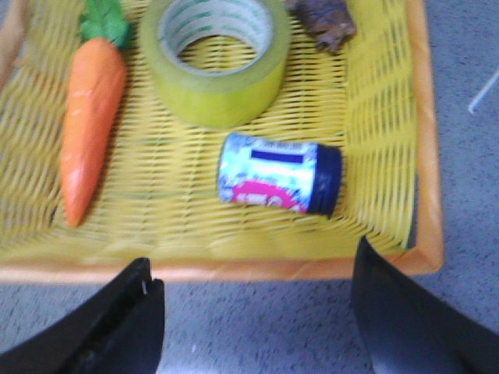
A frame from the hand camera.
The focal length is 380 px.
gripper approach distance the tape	0.258 meters.
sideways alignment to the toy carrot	0.120 meters left.
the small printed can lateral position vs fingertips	0.017 meters right.
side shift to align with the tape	0.031 meters left.
